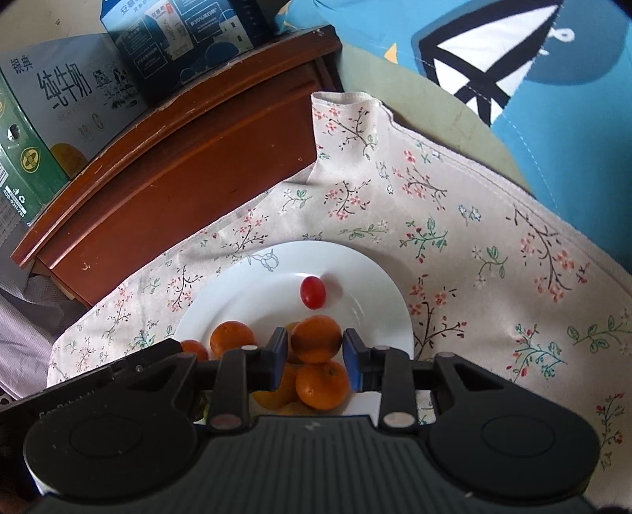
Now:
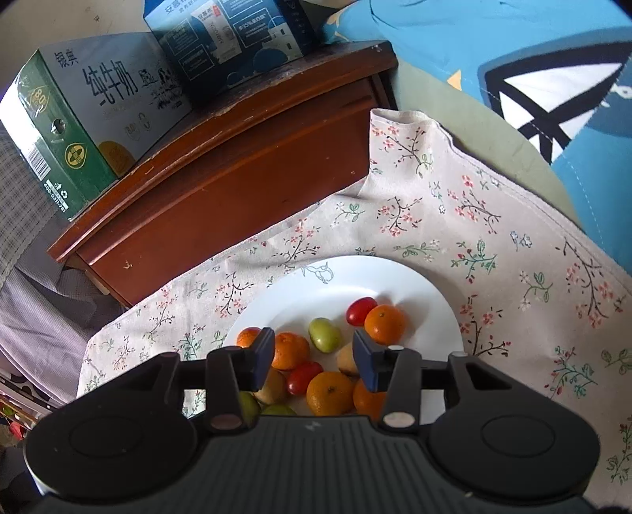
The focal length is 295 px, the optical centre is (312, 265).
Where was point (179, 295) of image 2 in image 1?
[134, 292]
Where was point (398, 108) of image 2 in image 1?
[343, 90]
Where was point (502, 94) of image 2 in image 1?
[436, 60]
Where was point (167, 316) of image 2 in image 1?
[123, 314]
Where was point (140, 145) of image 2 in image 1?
[93, 146]
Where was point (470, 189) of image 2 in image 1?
[413, 165]
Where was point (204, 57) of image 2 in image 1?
[158, 55]
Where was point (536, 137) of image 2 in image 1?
[473, 99]
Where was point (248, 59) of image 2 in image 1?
[200, 54]
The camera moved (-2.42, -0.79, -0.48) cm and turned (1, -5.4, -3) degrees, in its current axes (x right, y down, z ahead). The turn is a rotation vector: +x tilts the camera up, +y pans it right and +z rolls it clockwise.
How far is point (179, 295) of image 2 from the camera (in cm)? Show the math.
Same point in image 1: (134, 292)
Lens distortion: too large to triangulate
Depth by eye ≈ 35.3 cm
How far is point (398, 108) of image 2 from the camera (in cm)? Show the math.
Same point in image 1: (343, 90)
Lens distortion: too large to triangulate
Depth by eye ≈ 29.4 cm
